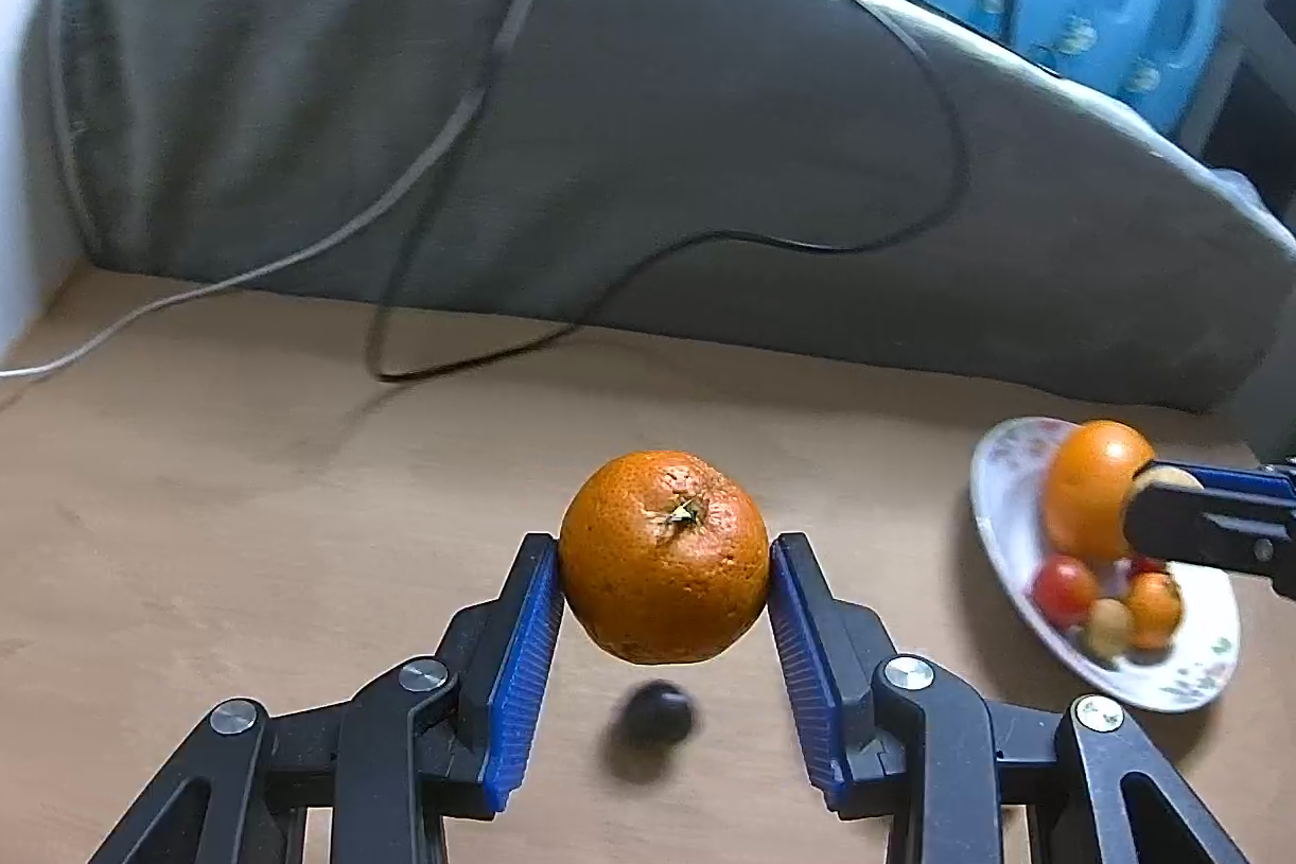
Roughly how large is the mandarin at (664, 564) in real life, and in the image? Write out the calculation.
Actual size ~ 3.8 cm
Endpoints: (664, 451), (664, 665)
Apparent size = 665 - 451 = 214 px
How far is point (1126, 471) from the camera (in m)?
0.245
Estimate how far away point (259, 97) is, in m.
0.221
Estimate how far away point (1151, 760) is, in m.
0.052
